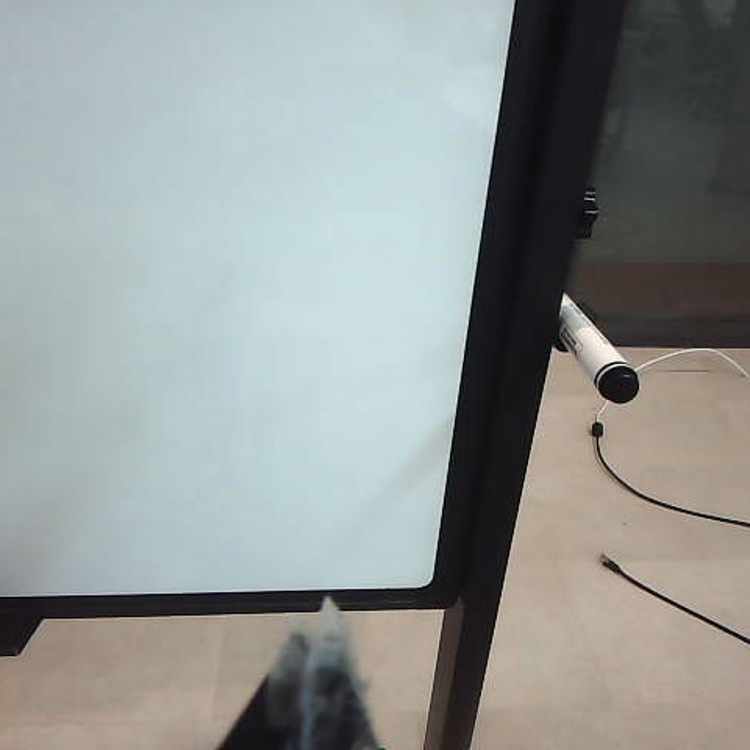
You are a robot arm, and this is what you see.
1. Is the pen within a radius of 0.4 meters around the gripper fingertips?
Yes
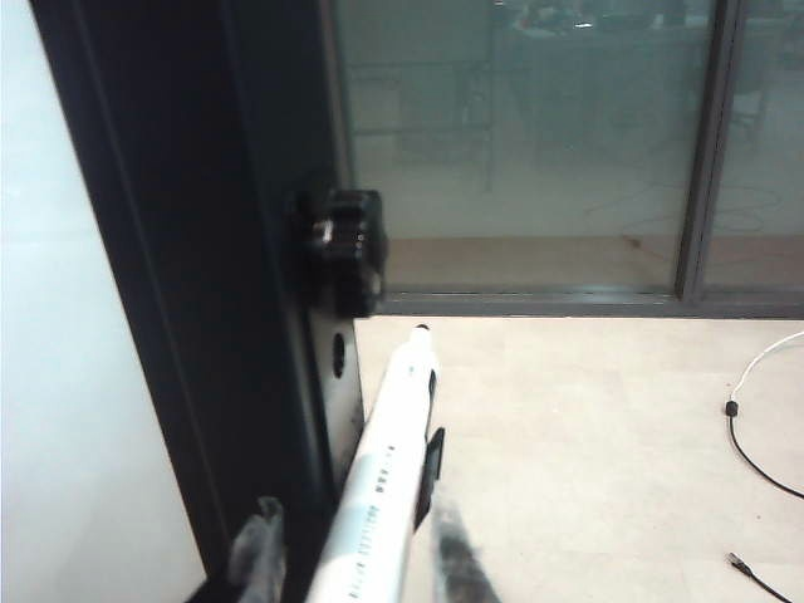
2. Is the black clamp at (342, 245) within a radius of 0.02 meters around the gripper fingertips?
No
